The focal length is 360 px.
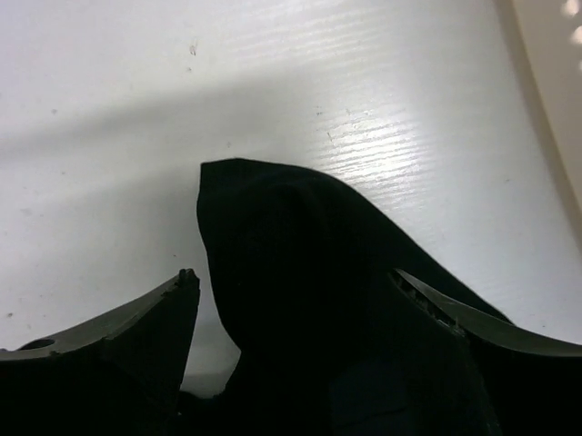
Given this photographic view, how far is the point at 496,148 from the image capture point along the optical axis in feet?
0.58

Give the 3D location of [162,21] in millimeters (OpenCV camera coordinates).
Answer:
(-62, -96, 168)

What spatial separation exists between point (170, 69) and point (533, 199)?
0.627ft

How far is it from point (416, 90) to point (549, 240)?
104 millimetres

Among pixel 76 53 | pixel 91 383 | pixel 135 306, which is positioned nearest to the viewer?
pixel 91 383

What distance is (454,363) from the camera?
8.4 cm

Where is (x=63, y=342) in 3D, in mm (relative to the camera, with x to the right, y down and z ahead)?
(-48, 25, 75)

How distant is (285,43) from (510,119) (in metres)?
0.12

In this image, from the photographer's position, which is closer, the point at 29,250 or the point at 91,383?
the point at 91,383

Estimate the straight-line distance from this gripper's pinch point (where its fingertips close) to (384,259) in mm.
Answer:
56

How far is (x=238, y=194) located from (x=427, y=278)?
0.340 feet

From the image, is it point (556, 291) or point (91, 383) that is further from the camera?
point (556, 291)

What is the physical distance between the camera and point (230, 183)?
17.8 centimetres

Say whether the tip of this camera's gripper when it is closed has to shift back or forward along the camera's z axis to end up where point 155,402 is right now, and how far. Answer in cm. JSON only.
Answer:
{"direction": "back", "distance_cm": 4.8}

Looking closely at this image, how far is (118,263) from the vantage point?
7.33 inches

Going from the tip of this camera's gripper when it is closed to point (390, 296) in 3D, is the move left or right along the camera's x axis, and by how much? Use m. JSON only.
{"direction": "right", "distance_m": 0.039}

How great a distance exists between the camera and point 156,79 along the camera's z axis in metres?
0.17

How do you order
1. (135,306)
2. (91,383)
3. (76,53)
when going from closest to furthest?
1. (91,383)
2. (135,306)
3. (76,53)

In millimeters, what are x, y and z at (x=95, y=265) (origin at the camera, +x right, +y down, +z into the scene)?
(-103, 22, 186)

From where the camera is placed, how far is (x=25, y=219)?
182mm

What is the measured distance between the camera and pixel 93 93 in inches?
6.80

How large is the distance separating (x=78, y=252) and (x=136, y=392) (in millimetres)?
124

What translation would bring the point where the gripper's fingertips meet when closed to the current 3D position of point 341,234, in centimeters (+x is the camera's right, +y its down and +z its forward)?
(2.6, -1.8, 2.7)

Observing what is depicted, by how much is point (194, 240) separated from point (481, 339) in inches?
5.59

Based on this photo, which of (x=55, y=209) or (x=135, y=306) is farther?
(x=55, y=209)

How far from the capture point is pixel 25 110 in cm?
17.4

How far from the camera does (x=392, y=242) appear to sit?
179mm
